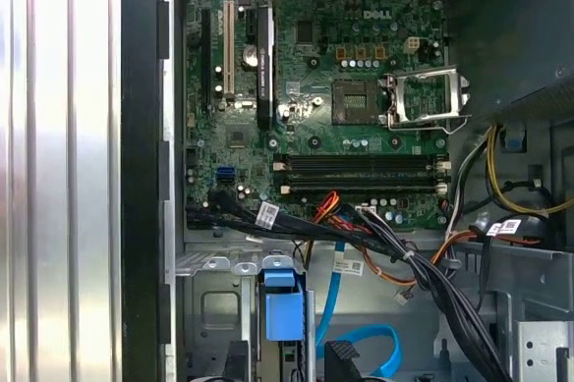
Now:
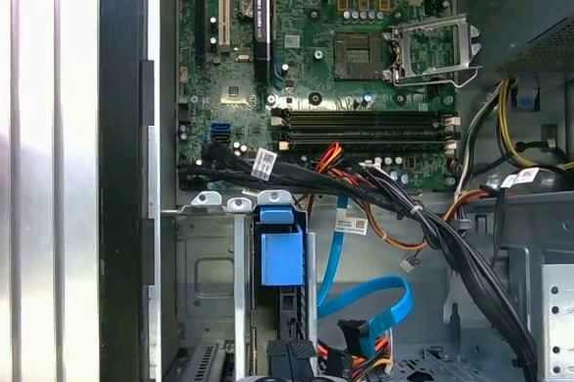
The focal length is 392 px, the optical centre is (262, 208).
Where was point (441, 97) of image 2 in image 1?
[434, 140]
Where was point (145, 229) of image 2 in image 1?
[163, 293]
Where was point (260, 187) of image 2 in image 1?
[263, 234]
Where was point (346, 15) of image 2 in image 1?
[344, 63]
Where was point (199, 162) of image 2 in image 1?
[205, 204]
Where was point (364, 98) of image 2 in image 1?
[360, 142]
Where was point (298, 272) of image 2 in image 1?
[298, 329]
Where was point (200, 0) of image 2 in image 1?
[206, 50]
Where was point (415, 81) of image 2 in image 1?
[409, 126]
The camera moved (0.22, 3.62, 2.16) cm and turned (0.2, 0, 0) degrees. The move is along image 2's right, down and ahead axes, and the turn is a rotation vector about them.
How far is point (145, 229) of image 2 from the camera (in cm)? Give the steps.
Same point in image 1: (163, 293)
Lens distortion: small
Corrected for the turn = (163, 293) rotated by (-0.2, 0, 0) degrees = (163, 294)
Disparity in y = 294 - 229 = 65 px
Pixels from centre = 294 - 208 = 86 px
Depth = (focal length · move down - pixels from centre · move ahead) / disparity = (392 · 3.62 - 86 · 2.16) / 65 = (1419.04 - 185.76) / 65 = 1233.28 / 65 = 19.0 cm
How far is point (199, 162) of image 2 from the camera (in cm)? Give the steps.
Same point in image 1: (205, 204)
Lens distortion: small
Corrected for the turn = (205, 204) rotated by (-0.2, 0, 0) degrees = (205, 205)
Disparity in y = 205 - 162 = 43 px
Pixels from centre = 205 - 208 = -3 px
Depth = (focal length · move down - pixels from centre · move ahead) / disparity = (392 · 3.62 - (-3) · 2.16) / 43 = (1419.04 - (-6.48)) / 43 = 1425.52 / 43 = 33.2 cm
